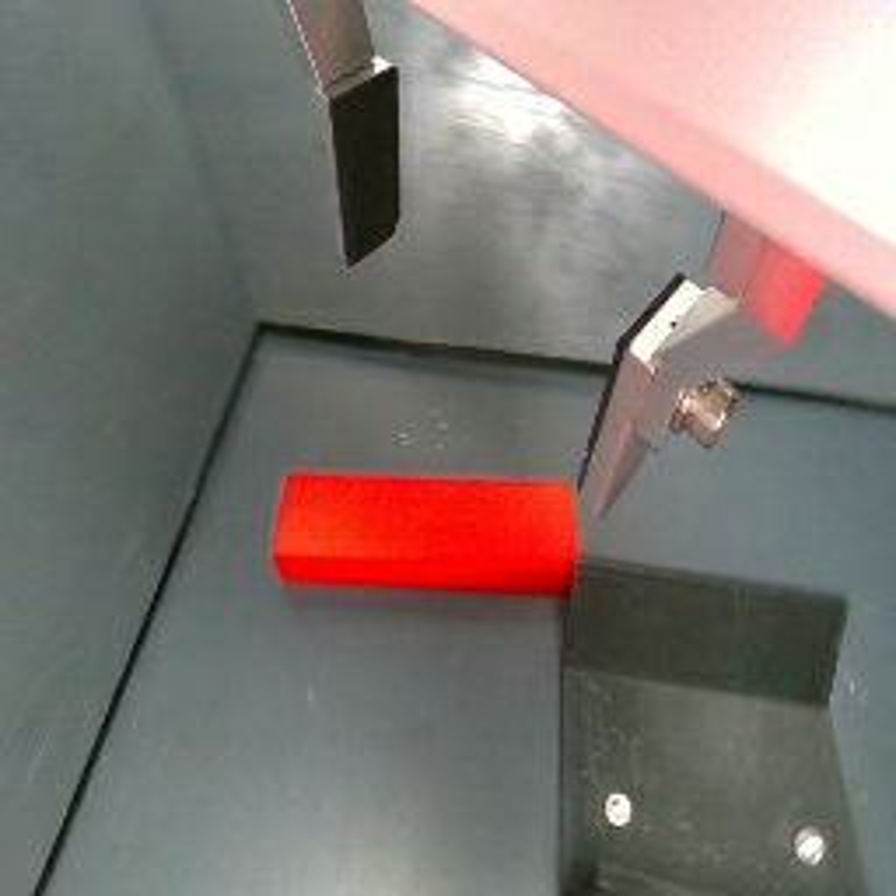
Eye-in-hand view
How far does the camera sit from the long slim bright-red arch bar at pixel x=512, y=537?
The long slim bright-red arch bar at pixel x=512, y=537 sits about 27.1cm away.
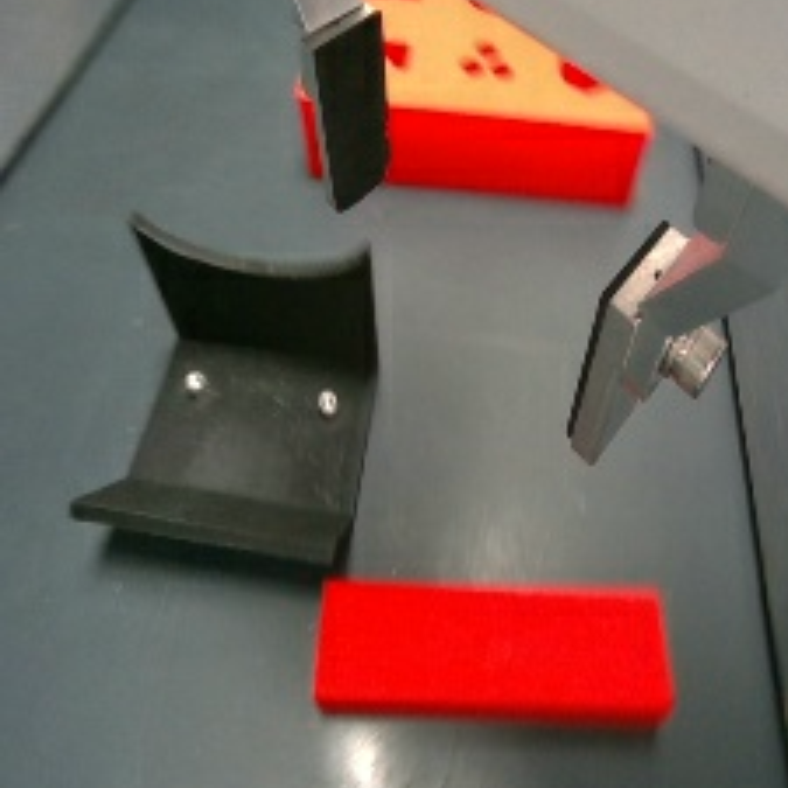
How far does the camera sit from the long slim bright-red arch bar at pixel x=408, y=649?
The long slim bright-red arch bar at pixel x=408, y=649 sits about 23.2cm away.
